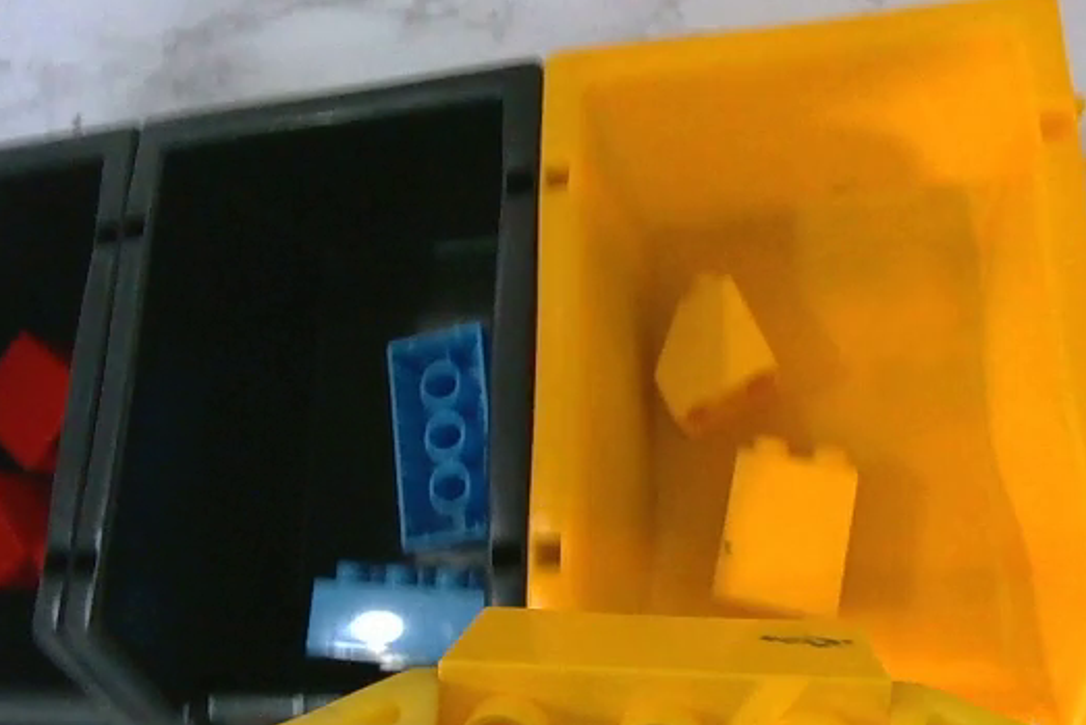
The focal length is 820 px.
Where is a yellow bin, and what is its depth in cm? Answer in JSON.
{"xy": [877, 173], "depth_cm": 23.7}
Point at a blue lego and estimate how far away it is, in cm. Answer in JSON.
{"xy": [439, 370], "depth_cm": 25.1}
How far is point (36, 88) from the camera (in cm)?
35.5
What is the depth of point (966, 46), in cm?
18.3
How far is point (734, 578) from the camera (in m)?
0.207
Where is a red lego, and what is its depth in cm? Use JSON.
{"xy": [28, 374], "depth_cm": 27.3}
